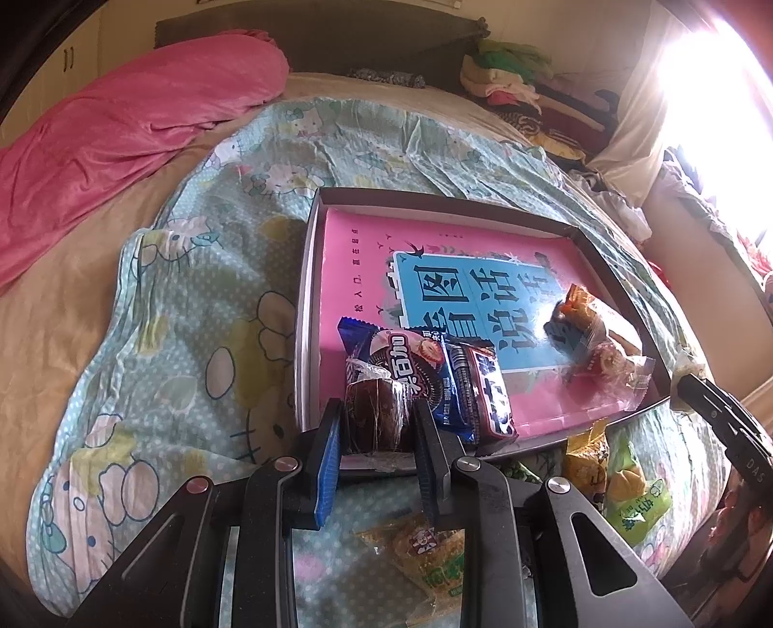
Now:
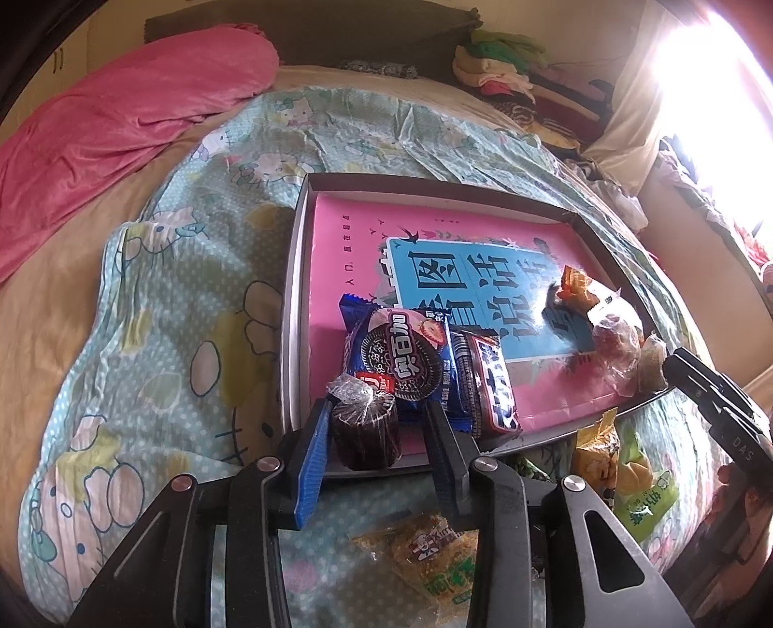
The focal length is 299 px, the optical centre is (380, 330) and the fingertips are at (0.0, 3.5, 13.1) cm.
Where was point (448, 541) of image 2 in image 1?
[445, 537]
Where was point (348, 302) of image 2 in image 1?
[348, 325]
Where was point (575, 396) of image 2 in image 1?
[569, 406]
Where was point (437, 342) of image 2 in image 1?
[436, 361]
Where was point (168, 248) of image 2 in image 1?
[184, 256]
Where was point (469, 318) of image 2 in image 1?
[470, 330]
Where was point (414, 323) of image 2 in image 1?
[412, 344]
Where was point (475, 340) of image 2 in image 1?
[472, 352]
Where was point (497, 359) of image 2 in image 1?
[493, 369]
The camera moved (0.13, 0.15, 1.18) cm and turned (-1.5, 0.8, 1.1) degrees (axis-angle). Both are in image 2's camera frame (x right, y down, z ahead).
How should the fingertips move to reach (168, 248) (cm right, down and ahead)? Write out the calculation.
Same point in image 1: (184, 256)
Lens distortion: too large to triangulate
Depth by eye ≈ 16.5 cm
Right of the camera ≈ -14.9 cm
Down from the camera ≈ -5.8 cm
Offset = (right, down, depth) - fingertips = (-14.9, -5.8, 16.5) - (0.0, 3.5, 13.1) = (-14.9, -9.3, 3.4) cm
Between the fingers? no
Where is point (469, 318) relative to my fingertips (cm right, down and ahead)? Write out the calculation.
Same point in image 1: (470, 330)
Lens distortion: small
Without the rotation = (470, 330) rotated by (1.5, -0.8, -1.1) degrees = (465, 321)
Parallax in x = 465 - 469 = -4 px, too small to triangulate
Depth by eye ≈ 19.4 cm
Right of the camera ≈ 5.9 cm
Down from the camera ≈ -0.9 cm
Offset = (right, down, depth) - fingertips = (5.9, -0.9, 19.4) - (0.0, 3.5, 13.1) = (5.9, -4.4, 6.3) cm
Between the fingers? no
